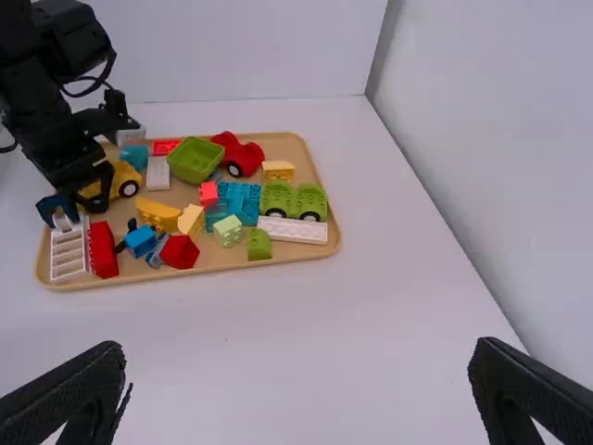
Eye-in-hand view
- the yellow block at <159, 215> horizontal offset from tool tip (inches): left by 6.9
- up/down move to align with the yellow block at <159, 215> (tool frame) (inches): down by 4.5
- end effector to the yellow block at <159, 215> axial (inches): 13.7
